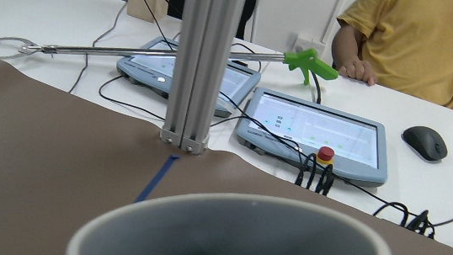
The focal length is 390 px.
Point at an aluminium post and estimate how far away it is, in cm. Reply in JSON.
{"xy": [197, 66], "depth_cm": 49.0}
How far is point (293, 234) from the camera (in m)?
0.168
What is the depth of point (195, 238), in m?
0.174
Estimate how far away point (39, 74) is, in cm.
86.4
